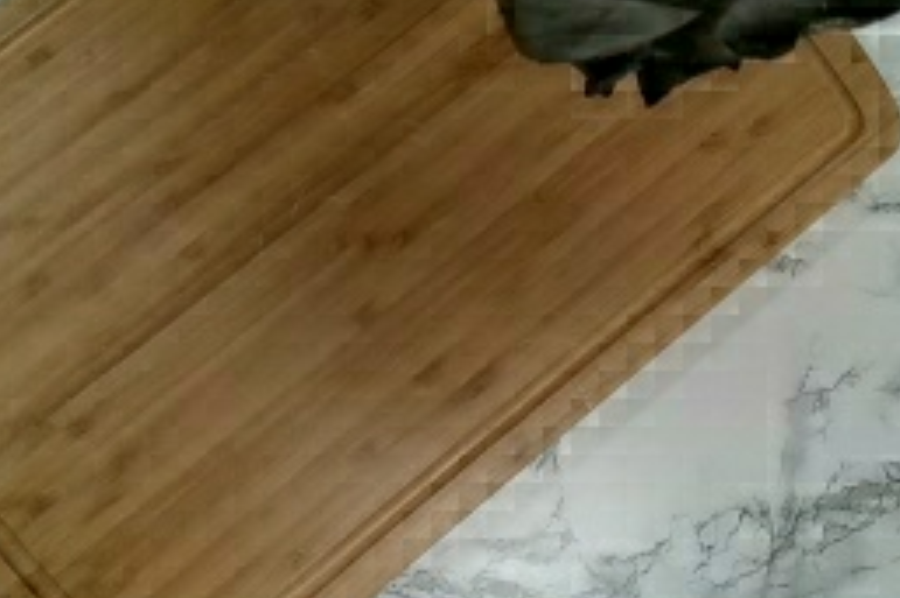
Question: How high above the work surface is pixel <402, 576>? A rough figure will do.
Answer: ~0 centimeters

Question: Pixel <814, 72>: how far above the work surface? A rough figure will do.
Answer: ~2 centimeters

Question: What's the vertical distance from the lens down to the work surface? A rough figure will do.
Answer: ~45 centimeters

